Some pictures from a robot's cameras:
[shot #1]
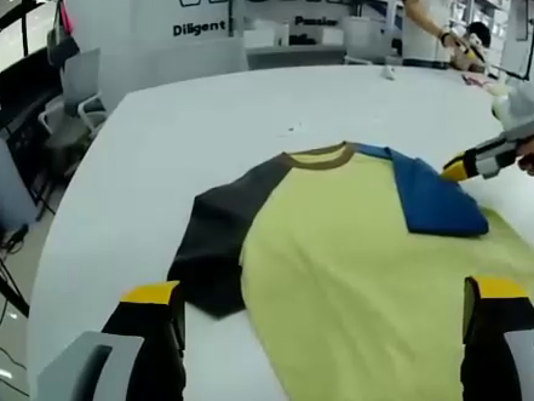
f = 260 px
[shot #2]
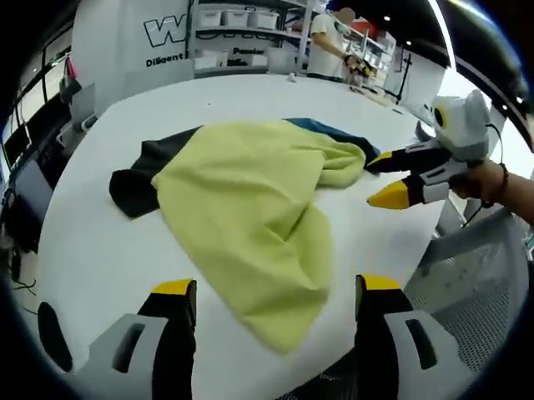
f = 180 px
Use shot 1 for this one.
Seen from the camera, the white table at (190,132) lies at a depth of five hundred thirty millimetres.
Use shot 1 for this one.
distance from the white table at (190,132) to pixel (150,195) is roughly two hundred eleven millimetres
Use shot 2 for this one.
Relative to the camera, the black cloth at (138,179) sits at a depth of one hundred eighty-eight millimetres.
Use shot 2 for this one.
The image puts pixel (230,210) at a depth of one hundred ninety-one millimetres.
